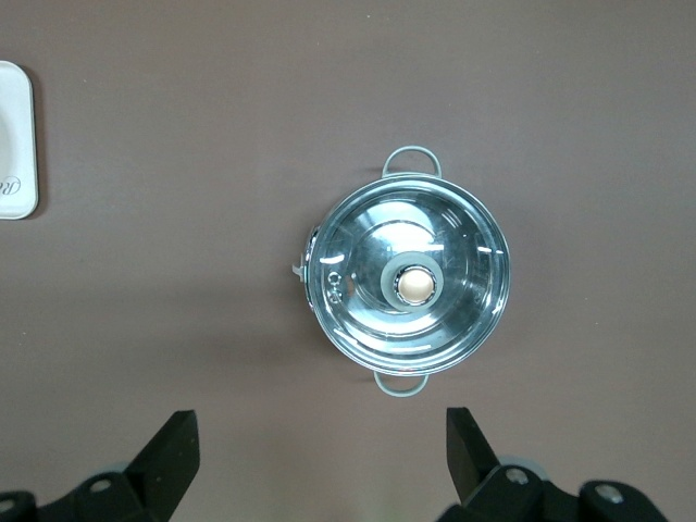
Looking through the camera, the tray located at (13,143) is about 23.8 inches away.
The distance between the camera and the spot at (418,146) comes out to 24.2 inches.
The z-distance from the camera to the spot at (102,78) is 23.6 inches.
Going straight from the spot at (184,251) to the spot at (418,146) covers 15.0 inches.
